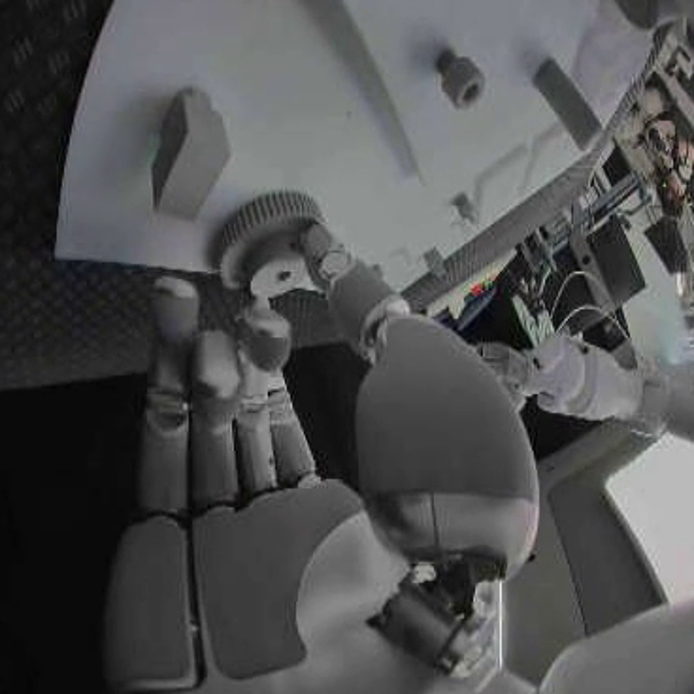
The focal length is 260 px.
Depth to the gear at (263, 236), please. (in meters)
About 0.104 m
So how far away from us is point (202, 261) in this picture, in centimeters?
About 11.1 cm
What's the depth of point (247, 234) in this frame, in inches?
About 3.9 in
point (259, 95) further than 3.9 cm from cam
Yep
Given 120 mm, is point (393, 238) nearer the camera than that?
Nope
